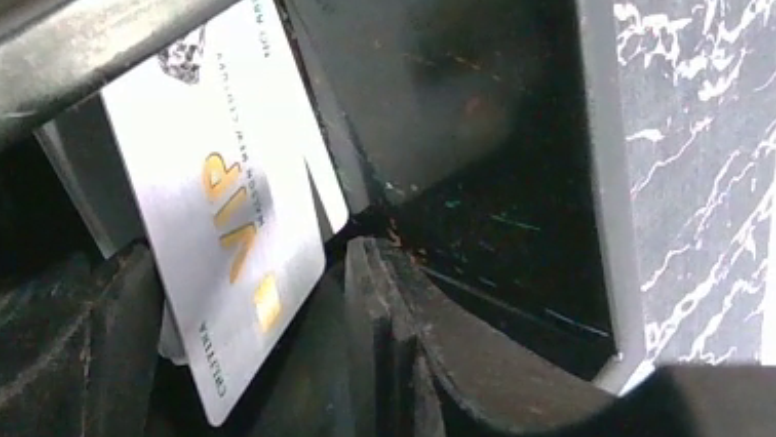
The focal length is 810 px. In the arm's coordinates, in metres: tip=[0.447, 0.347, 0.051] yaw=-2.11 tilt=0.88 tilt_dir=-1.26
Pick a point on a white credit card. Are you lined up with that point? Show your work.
White credit card: pixel (202, 111)
Going straight down, the gripper lands at: (238, 243)
Error right in the image ~ -0.008 m
Error up in the image ~ 0.028 m
Image right, in the arm's axes = (cos(yaw), sin(yaw)) = (cos(-2.11), sin(-2.11)) = (-0.513, -0.858)
Image up, in the arm's axes = (-sin(yaw), cos(yaw)) = (0.858, -0.513)
Move = error right * image right + error up * image up = -0.008 * (-0.513, -0.858) + 0.028 * (0.858, -0.513) = (0.028, -0.007) m
Target = tip + move = (0.447, 0.347) + (0.028, -0.007) = (0.475, 0.340) m
Distance to move = sqrt(0.028**2 + (-0.007)**2) = 0.029 m
Lined up (within 0.02 m)? 0.029 >= 0.02, so no
